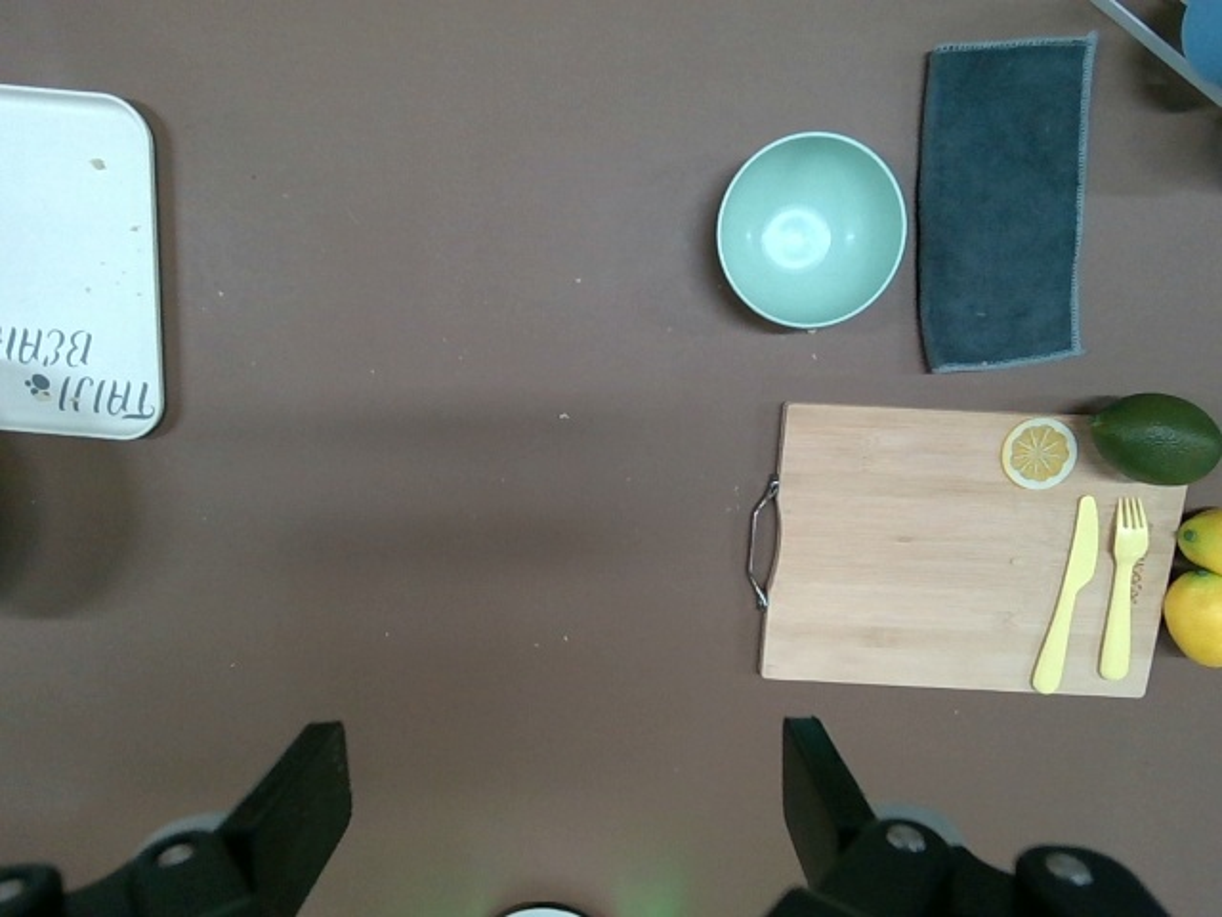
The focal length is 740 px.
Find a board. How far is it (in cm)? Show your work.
Location: (965, 545)
Edges: (775, 540), (1172, 561)
Apparent size = √((1172 − 775)² + (561 − 540)²) = 398 px
Physical size ≈ 32.8 cm
Distance = focal length × physical size / apparent size = 740 × 32.8 / 398 = 61.0 cm
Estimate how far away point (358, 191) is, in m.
0.570
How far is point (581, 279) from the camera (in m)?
0.579
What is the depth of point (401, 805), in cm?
67.3
